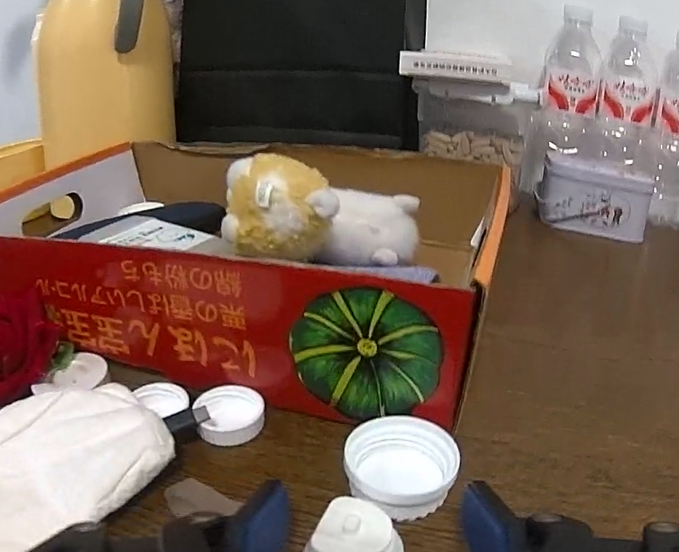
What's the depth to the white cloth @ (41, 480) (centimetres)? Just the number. 16.4
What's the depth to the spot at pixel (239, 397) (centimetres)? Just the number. 22.1
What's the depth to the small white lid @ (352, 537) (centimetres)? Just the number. 15.6
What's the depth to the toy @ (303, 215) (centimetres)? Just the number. 26.2
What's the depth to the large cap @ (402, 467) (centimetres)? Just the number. 17.9
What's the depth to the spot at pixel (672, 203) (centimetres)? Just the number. 52.0
